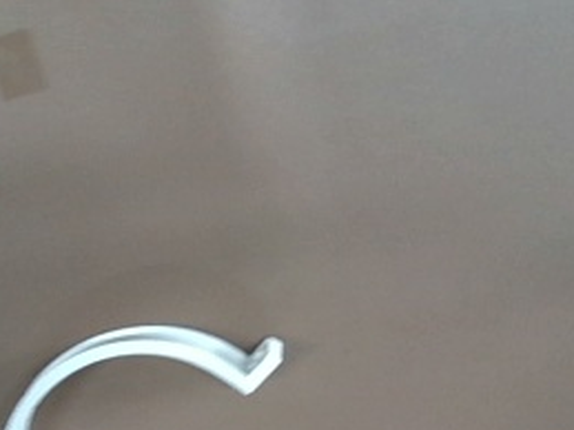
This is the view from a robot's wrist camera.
the white curved clip located at <36, 402> observed depth (inches):
17.3
the point at <187, 413> observed depth (inches):
18.2
the point at <400, 302> observed depth (inches):
18.1
the point at <134, 167> observed depth (inches):
17.2
the point at <123, 47> observed depth (inches):
16.7
the point at <561, 280> observed depth (inches):
18.3
